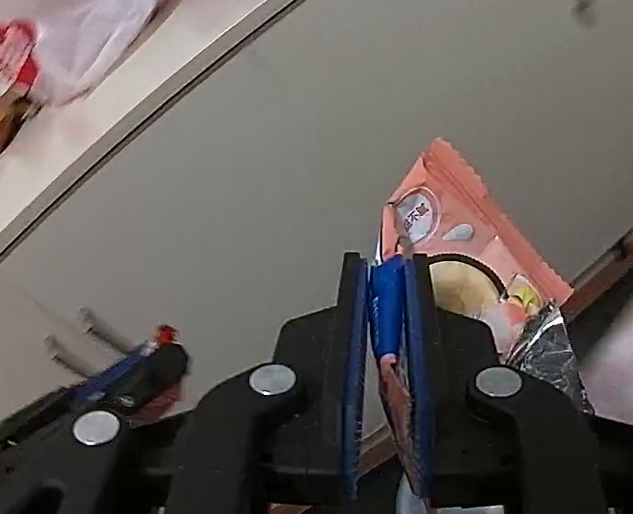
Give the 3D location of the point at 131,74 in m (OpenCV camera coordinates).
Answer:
(-0.212, -0.194, 0.592)

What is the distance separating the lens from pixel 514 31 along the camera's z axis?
583 millimetres

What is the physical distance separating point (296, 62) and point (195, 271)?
0.880ft

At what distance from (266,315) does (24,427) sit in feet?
1.578

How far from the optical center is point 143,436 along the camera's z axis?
83mm

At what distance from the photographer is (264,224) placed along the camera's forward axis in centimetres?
64.2

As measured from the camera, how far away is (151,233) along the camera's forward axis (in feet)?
1.985

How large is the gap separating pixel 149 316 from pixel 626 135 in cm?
71.2

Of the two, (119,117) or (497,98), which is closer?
(119,117)

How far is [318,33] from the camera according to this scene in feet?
1.718

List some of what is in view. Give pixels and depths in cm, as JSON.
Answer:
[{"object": "flat pink snack wrapper", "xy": [459, 237], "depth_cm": 13.5}]

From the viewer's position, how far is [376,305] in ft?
0.398

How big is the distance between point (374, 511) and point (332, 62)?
0.808 meters

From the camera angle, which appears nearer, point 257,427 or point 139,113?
point 257,427

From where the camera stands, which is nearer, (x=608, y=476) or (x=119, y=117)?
(x=608, y=476)

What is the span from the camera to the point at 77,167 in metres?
0.534

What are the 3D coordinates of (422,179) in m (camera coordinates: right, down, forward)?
(0.027, -0.020, 0.142)

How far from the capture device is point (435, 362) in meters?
0.090
